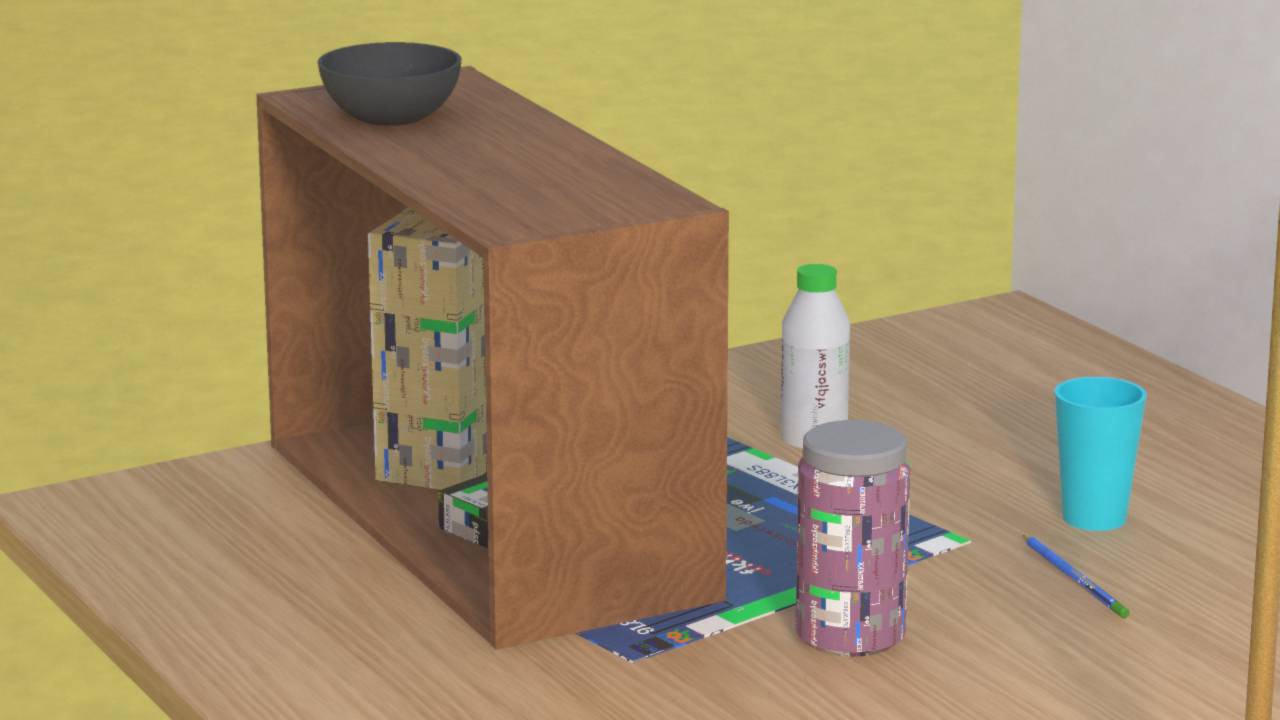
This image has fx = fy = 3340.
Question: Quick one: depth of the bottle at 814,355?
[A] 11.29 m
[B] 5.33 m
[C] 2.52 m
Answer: [C] 2.52 m

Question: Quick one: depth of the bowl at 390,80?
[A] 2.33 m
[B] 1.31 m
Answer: [A] 2.33 m

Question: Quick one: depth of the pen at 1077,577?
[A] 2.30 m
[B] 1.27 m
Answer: [A] 2.30 m

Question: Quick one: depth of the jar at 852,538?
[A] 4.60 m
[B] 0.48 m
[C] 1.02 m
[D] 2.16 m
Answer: [D] 2.16 m

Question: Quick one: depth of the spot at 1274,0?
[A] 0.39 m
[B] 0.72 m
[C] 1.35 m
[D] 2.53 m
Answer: [D] 2.53 m

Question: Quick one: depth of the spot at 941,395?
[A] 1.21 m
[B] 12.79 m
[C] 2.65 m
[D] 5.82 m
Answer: [C] 2.65 m

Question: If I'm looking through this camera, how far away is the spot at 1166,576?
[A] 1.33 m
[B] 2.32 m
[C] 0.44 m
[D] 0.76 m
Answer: [B] 2.32 m

